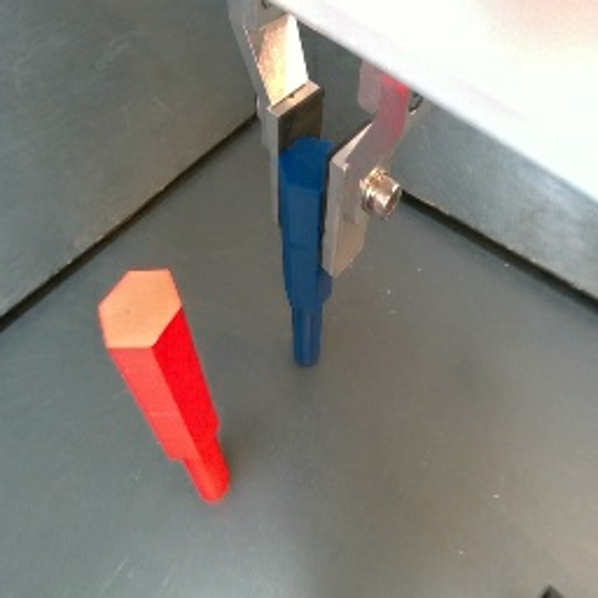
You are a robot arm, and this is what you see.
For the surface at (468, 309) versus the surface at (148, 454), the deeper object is the surface at (468, 309).
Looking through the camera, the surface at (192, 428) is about 121 millimetres away.
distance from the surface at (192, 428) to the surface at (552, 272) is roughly 220 millimetres
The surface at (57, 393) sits 200 millimetres from the camera.
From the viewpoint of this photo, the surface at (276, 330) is 218 millimetres away.
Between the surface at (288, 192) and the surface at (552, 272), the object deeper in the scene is the surface at (552, 272).
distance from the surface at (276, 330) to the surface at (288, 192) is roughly 98 millimetres
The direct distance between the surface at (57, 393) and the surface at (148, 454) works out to 63 millimetres.
